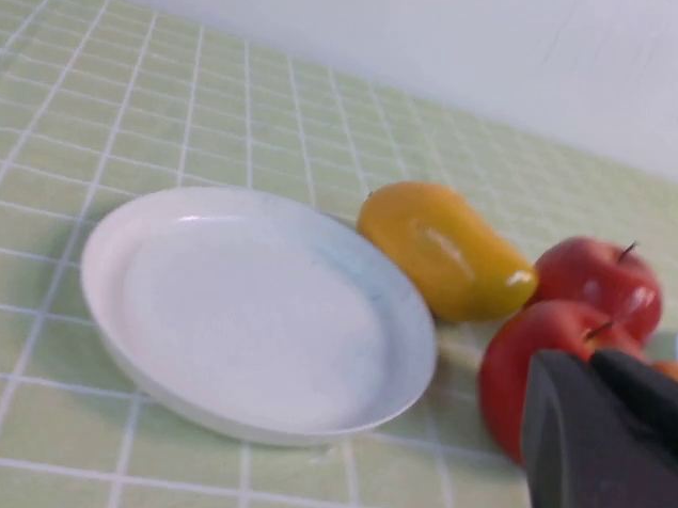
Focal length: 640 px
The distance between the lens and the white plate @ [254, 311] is 33.6 centimeters.
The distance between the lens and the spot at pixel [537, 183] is 65.1 centimeters.
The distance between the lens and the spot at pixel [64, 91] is 46.5 centimeters.
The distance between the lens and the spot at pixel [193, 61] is 59.8 centimeters.
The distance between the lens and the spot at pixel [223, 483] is 24.9 centimeters.
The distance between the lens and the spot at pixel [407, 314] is 36.4 centimeters.
